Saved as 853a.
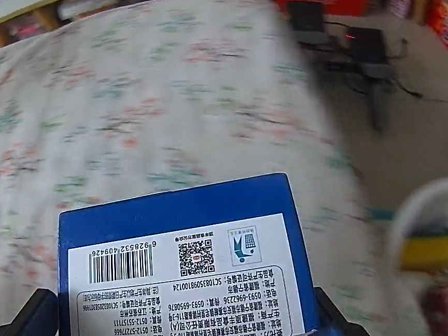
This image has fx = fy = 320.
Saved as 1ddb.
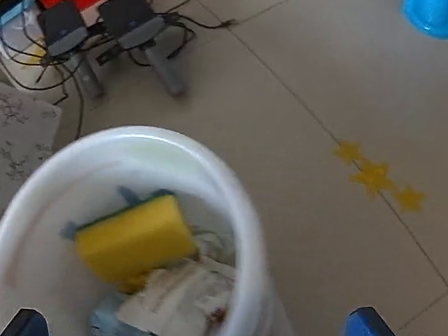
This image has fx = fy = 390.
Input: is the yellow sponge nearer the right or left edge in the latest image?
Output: left
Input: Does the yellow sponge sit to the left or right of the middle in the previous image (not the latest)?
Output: right
